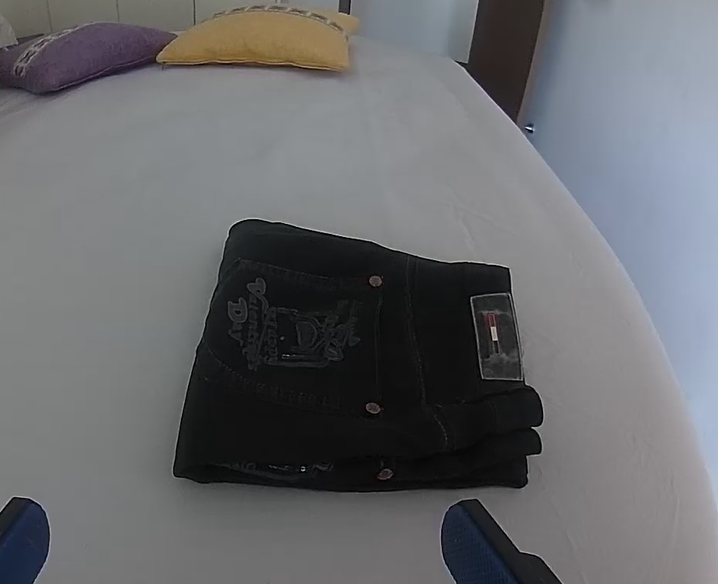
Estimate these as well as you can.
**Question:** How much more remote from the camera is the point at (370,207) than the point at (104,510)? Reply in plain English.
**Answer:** 31.6 cm behind.

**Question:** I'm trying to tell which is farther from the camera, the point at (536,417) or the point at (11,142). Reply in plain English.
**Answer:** It would be the point at (11,142).

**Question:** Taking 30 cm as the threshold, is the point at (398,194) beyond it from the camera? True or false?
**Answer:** True

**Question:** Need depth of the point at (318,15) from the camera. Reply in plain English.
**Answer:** Depth: 109.7 cm.

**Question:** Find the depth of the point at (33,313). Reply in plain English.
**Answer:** It's about 38.7 cm away.

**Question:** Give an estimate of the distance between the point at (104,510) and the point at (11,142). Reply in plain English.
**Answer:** The distance is about 73.9 cm.

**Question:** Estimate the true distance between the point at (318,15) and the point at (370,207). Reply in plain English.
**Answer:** My estimate is 81.9 cm.

